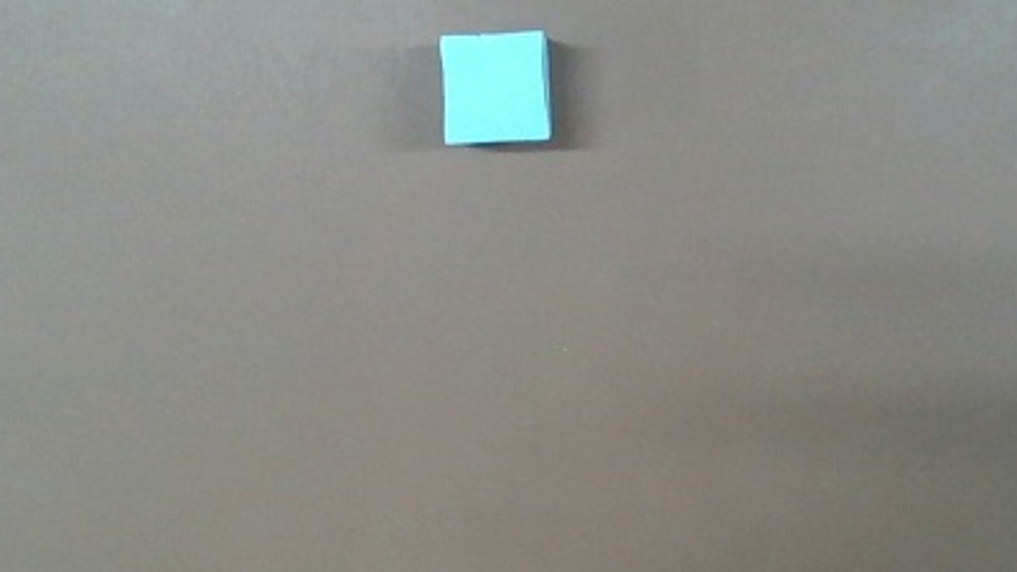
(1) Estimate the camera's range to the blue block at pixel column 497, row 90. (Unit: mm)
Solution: 562 mm
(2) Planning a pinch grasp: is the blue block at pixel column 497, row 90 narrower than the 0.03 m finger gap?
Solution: nope
